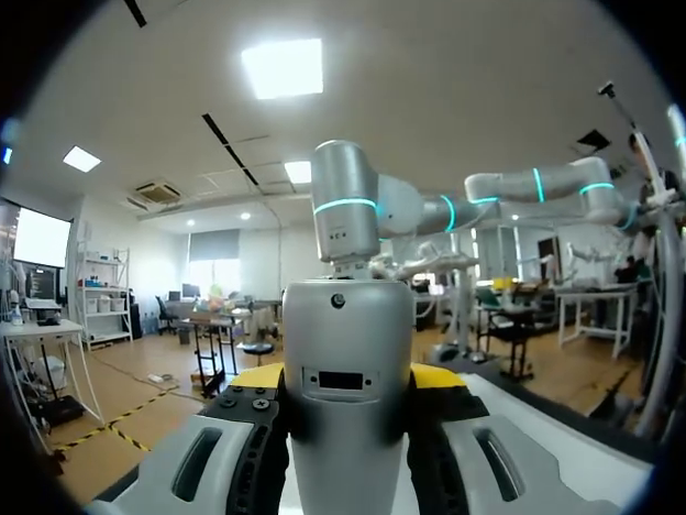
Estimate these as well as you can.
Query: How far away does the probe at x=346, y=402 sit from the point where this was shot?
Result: The camera is 2.7 in from the probe at x=346, y=402.
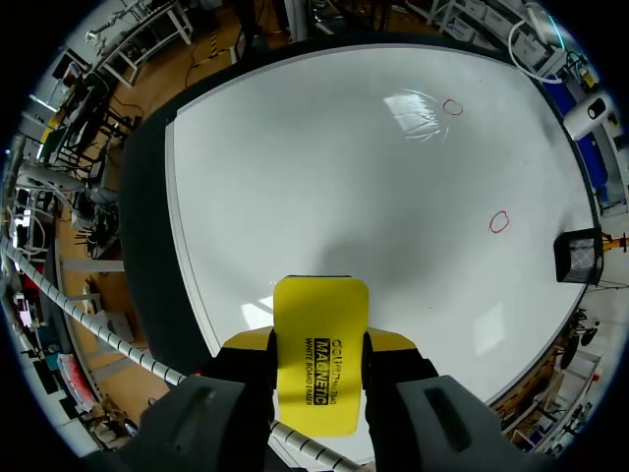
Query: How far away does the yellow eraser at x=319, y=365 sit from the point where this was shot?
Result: The camera is 3.5 in from the yellow eraser at x=319, y=365.
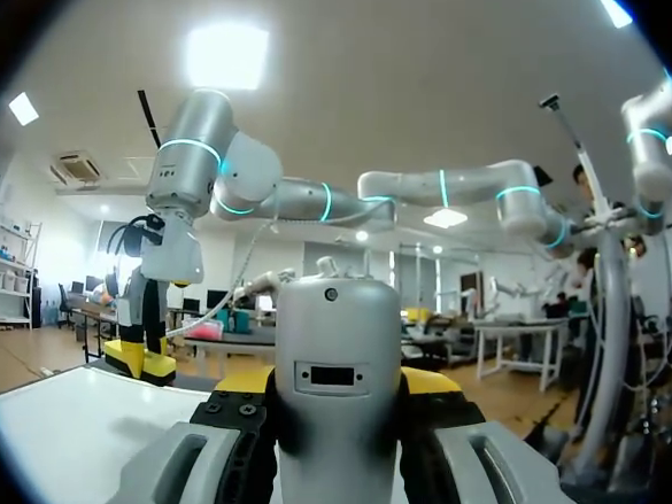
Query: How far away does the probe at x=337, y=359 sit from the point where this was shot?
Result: The camera is 2.9 in from the probe at x=337, y=359.
